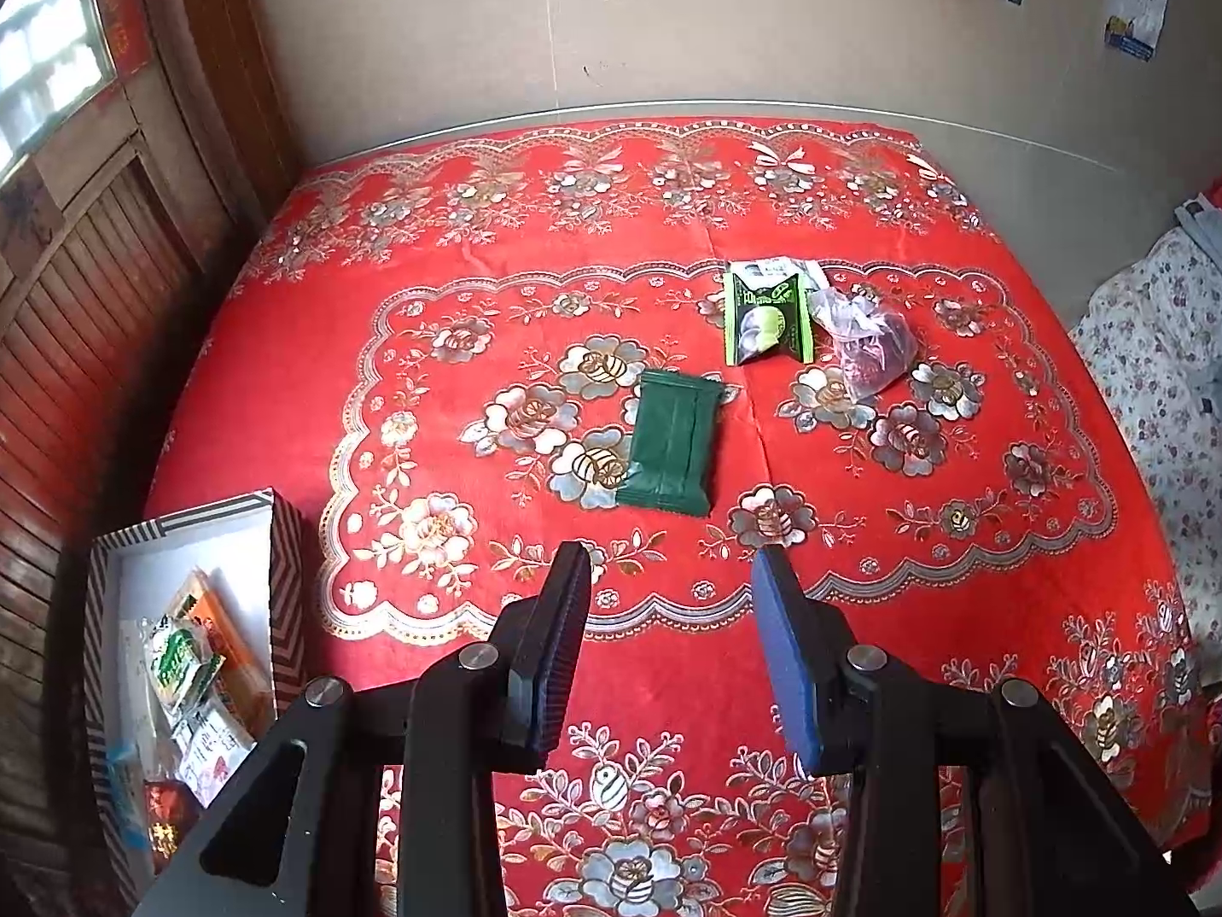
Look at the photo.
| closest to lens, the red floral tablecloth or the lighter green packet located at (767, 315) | The red floral tablecloth |
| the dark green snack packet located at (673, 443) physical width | 48 millimetres |
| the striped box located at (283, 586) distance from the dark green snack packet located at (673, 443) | 252 millimetres |
